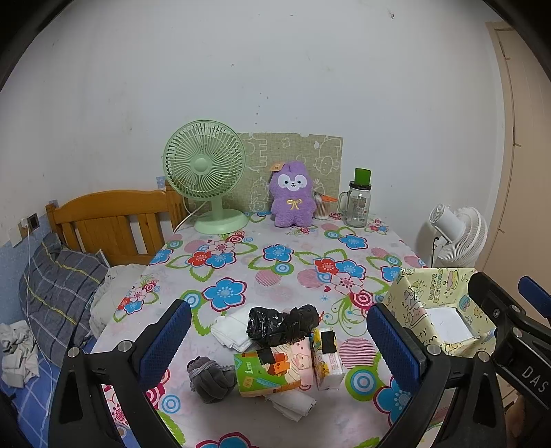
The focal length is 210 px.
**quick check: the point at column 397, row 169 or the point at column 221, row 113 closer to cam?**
point at column 221, row 113

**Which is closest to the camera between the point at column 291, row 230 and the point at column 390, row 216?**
point at column 291, row 230

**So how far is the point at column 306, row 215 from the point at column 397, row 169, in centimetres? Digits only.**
43.8

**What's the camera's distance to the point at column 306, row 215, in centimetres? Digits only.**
63.6

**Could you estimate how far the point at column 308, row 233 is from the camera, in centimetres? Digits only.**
60.5

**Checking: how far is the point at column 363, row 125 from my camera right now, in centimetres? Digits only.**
63.1

